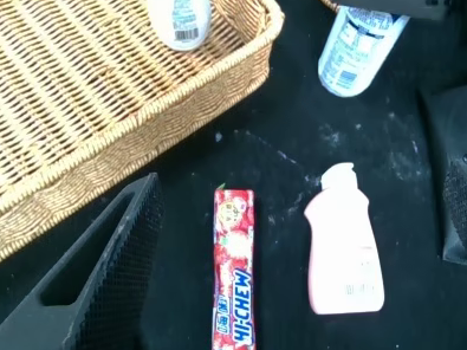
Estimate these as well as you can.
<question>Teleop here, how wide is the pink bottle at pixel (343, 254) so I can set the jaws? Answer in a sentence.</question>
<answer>Side to side, the width of the pink bottle at pixel (343, 254) is about 1.8 inches.</answer>
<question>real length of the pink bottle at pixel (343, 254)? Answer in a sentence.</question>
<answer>The overall length of the pink bottle at pixel (343, 254) works out to 4.5 inches.</answer>
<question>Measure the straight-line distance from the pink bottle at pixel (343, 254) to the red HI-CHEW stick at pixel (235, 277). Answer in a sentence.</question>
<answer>The direct distance between the pink bottle at pixel (343, 254) and the red HI-CHEW stick at pixel (235, 277) works out to 3.1 inches.</answer>
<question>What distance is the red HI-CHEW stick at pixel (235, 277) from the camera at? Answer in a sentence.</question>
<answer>The distance from the camera to the red HI-CHEW stick at pixel (235, 277) is 10.7 inches.</answer>
